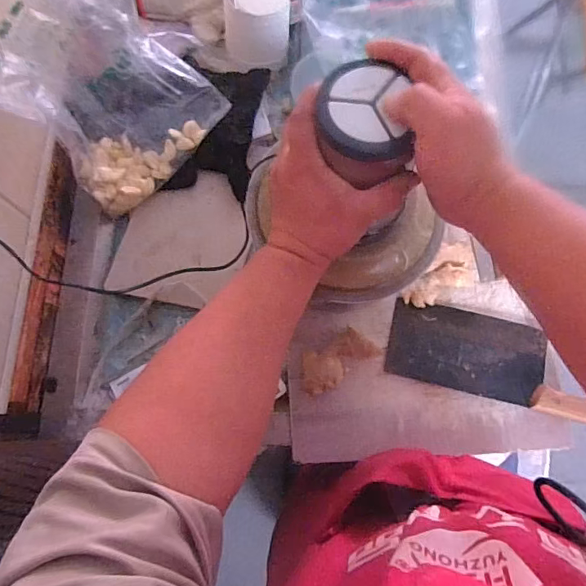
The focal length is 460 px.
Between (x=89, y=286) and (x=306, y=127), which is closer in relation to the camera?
(x=306, y=127)

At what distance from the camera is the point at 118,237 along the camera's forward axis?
24.52 inches

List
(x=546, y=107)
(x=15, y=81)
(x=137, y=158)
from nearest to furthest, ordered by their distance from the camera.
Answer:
1. (x=15, y=81)
2. (x=137, y=158)
3. (x=546, y=107)

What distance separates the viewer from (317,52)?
655mm

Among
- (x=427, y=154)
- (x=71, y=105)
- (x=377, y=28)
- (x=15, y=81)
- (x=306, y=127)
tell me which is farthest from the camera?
(x=377, y=28)

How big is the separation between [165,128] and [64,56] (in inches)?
5.87

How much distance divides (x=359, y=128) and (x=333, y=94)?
3.4cm

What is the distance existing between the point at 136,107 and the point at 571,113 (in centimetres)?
175.1

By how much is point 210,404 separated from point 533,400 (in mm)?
429

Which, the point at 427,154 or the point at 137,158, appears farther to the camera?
the point at 137,158

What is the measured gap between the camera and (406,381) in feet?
1.89

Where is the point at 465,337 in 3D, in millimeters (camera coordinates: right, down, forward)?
(219, 56, 592)

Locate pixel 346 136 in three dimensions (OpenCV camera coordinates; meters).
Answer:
(0.039, -0.114, 0.330)

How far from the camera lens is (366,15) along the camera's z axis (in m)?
0.69

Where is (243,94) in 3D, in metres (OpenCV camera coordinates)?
(-0.071, -0.282, 0.638)

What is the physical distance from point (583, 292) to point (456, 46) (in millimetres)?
553

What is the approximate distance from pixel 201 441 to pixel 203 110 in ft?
1.56

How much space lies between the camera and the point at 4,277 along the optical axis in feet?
1.58

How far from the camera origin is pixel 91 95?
528 millimetres

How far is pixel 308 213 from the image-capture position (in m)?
0.36

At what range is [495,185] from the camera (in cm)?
29.6

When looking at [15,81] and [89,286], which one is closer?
[15,81]

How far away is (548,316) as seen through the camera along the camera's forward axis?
0.971 ft
